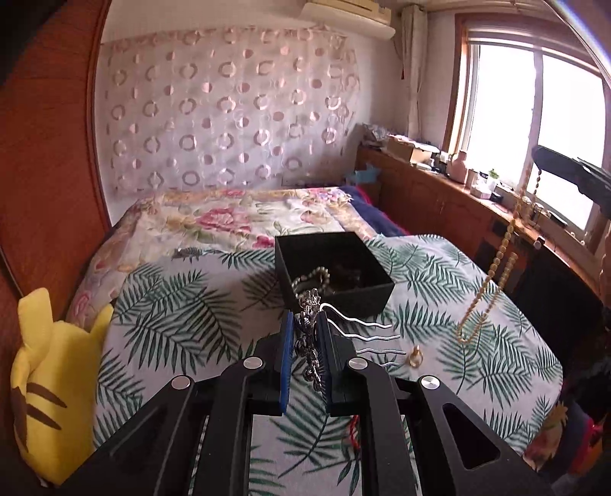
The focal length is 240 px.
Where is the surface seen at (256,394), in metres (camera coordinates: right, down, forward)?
(-0.016, 0.044, 0.067)

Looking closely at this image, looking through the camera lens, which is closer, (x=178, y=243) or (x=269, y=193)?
(x=178, y=243)

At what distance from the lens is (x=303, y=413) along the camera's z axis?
0.19m

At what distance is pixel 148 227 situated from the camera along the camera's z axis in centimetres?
90.9

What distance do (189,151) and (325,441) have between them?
209.3 centimetres

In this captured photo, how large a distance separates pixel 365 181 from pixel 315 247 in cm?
171.0

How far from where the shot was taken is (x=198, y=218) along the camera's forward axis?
42.51 inches

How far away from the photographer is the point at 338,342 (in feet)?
0.30

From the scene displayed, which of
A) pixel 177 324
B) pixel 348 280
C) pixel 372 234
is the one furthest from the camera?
pixel 372 234

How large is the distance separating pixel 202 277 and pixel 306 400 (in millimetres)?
235

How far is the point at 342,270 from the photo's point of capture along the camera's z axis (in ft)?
1.16

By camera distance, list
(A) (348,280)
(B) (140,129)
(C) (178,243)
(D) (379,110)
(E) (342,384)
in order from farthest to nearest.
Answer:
(D) (379,110) → (B) (140,129) → (C) (178,243) → (A) (348,280) → (E) (342,384)

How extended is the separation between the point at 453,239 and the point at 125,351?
65.19 inches

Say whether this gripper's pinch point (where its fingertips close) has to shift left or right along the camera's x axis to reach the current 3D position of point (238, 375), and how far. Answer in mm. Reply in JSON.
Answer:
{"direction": "left", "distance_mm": 22}

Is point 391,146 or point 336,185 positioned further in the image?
point 336,185

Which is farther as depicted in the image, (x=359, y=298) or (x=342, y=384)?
(x=359, y=298)

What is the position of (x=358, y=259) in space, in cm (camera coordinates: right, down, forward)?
(8.1, 0.0, 35.4)

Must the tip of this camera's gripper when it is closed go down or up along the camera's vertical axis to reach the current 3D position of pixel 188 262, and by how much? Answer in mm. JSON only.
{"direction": "up", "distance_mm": 30}

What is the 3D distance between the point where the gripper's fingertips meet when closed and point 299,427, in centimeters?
13.3

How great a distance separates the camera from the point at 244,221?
1.10 meters

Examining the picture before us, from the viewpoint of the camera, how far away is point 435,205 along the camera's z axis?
142.2cm

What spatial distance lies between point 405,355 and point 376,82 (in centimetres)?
245.3

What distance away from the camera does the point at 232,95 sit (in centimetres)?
150.5

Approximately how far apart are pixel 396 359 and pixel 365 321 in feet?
0.22

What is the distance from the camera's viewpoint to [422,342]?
0.27m

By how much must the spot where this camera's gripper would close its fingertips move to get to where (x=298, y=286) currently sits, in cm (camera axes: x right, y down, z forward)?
(-0.8, 0.3, 19.7)

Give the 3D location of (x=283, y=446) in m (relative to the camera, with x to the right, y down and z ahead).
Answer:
(-0.019, 0.169, 0.163)
